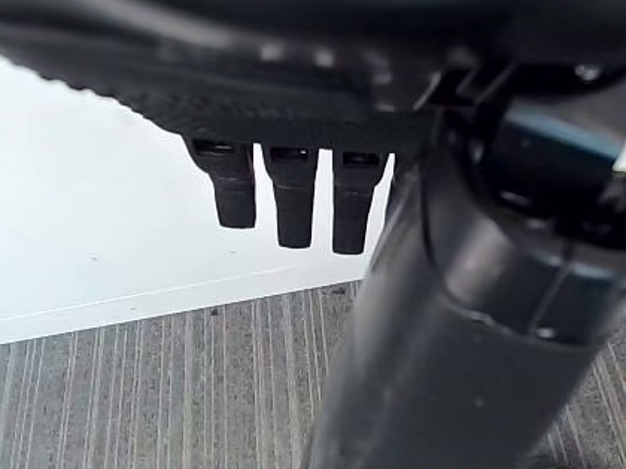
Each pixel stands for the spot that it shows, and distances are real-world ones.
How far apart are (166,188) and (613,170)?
51.1cm

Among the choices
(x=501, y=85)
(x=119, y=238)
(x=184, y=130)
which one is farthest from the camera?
(x=119, y=238)

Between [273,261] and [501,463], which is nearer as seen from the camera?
[501,463]

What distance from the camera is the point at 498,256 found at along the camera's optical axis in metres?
0.047

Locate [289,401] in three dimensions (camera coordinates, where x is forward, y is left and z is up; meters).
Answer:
(0.692, 0.036, -0.257)

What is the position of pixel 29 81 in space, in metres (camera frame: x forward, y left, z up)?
(0.385, 0.218, 0.118)

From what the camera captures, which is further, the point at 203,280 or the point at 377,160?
the point at 203,280

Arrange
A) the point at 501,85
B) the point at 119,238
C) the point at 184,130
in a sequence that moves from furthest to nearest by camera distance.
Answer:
the point at 119,238
the point at 184,130
the point at 501,85

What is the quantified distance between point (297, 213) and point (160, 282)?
24.98 inches

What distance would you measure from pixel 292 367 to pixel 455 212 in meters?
0.697

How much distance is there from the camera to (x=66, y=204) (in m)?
0.544

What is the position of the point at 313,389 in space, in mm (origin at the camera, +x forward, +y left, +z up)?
(688, -1, -239)

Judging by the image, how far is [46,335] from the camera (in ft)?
2.912

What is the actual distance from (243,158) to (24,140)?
411mm

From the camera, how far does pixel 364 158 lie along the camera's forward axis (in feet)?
0.362

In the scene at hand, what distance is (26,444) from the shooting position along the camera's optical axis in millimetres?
808

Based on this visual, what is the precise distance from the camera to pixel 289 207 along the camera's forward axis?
0.498 ft

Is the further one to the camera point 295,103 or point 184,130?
point 184,130

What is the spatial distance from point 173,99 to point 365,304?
0.041 metres

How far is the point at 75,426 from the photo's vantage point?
793 mm

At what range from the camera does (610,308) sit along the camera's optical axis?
4.8 cm

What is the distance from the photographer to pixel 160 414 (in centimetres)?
75.1
